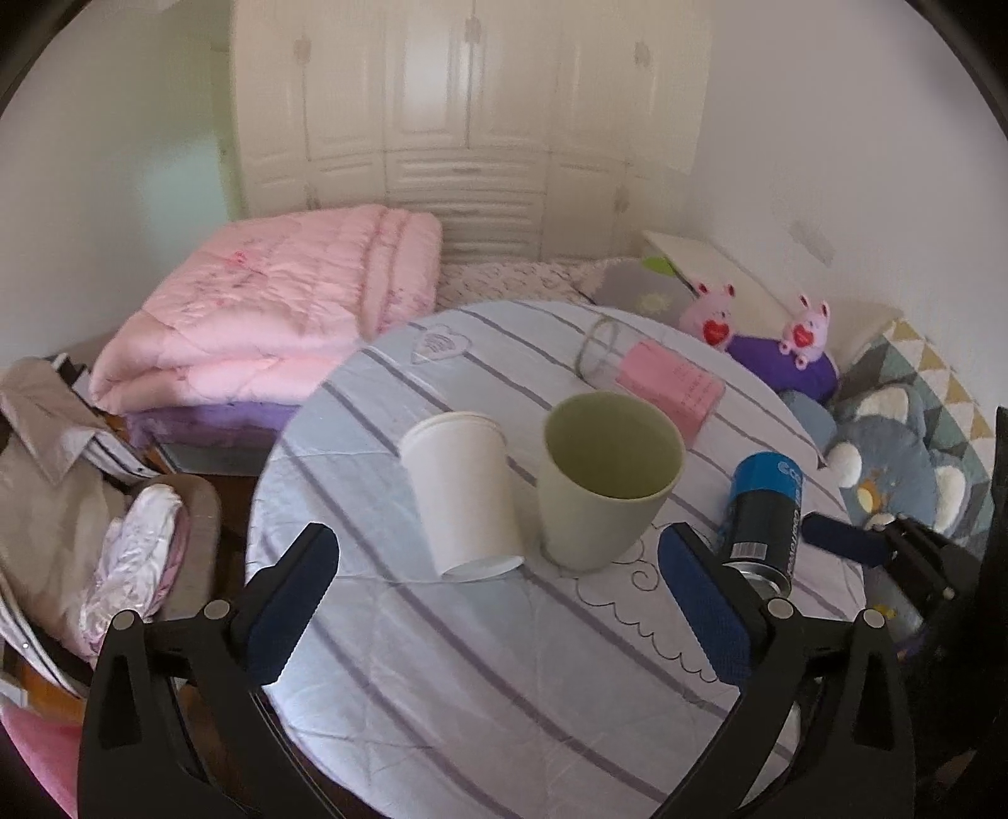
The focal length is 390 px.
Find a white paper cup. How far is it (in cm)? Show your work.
Location: (463, 493)
Opposite edges: (417, 511), (512, 481)
Size in pixels = sqrt((512 - 417)^2 + (511 - 481)^2) = 100 px
True size ≈ 6.1 cm
Distance = focal length * true size / size in pixels = 390 * 6.1 / 100 = 23.8 cm
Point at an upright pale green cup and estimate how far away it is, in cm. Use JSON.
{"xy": [605, 479], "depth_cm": 24.0}
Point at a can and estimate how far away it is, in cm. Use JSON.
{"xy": [763, 523], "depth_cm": 20.2}
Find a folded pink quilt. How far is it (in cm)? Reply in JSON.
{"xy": [265, 315], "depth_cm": 71.5}
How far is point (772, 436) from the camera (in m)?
0.334
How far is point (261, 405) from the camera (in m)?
0.789
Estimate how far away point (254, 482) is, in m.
1.028
